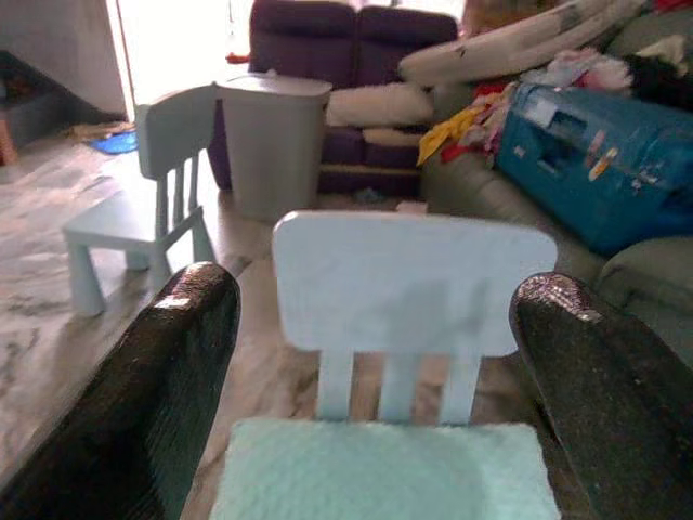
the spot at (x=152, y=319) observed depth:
7.4 centimeters.
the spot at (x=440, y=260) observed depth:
50.3 centimeters.
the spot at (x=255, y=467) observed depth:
48.7 centimeters.
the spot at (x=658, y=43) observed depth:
117.5 centimeters.
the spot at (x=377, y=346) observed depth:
52.7 centimeters.
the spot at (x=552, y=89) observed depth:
101.5 centimeters.
